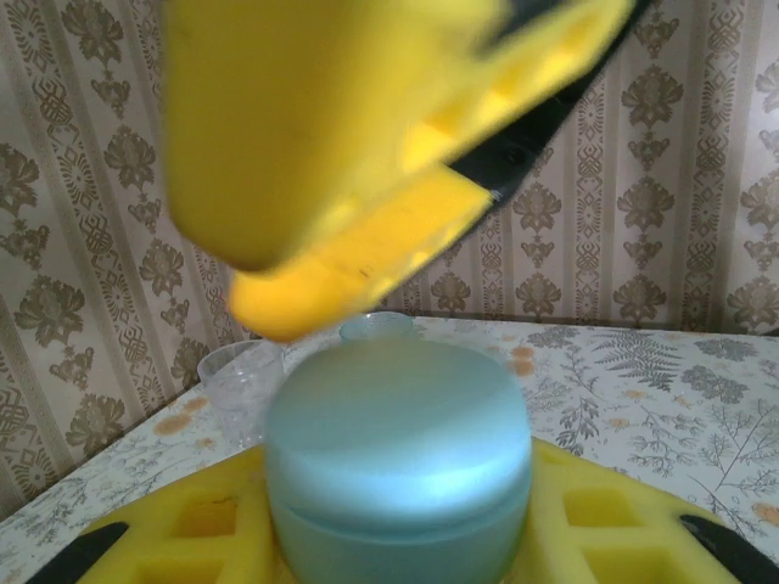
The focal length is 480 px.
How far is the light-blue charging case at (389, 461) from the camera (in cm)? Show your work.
Actual size ≈ 3.6 cm
Edges: (265, 461), (530, 461)
Size in the image = 530 − 265 = 265 px
Depth = focal length × actual size ÷ size in the image = 480 × 3.6 ÷ 265 = 6.5 cm
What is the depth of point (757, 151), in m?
0.56
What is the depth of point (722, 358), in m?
0.54
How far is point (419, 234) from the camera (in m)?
0.10
